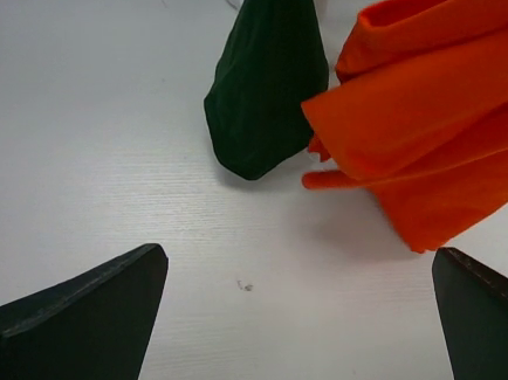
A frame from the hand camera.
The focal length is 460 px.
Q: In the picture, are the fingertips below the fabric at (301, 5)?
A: Yes.
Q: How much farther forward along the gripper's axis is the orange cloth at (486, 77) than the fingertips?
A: Still 14.3 cm.
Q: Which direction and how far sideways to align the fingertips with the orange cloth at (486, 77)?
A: Best guess: 10.5 cm right.
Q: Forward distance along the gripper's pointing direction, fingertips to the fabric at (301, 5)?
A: 25.7 cm along the approach axis.
